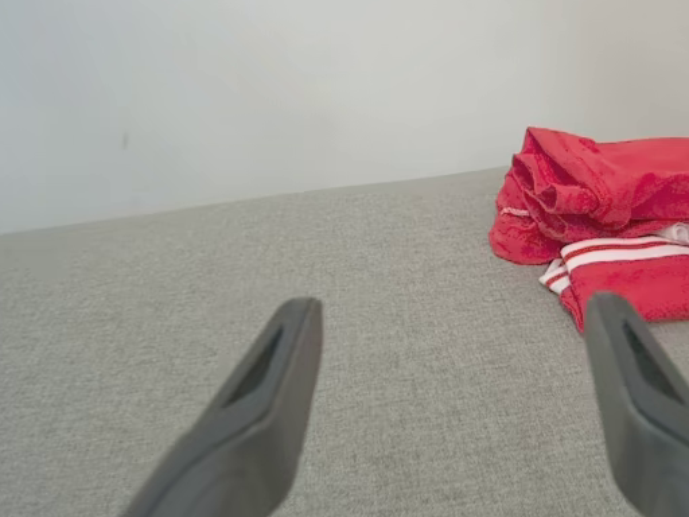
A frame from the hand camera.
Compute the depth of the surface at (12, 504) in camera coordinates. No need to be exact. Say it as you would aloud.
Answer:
Twenty-four centimetres
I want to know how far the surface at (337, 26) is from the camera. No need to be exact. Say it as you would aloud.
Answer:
Fifty-nine centimetres
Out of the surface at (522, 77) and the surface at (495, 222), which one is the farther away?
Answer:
The surface at (522, 77)
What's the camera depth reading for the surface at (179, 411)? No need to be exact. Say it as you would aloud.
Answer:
Twenty-seven centimetres
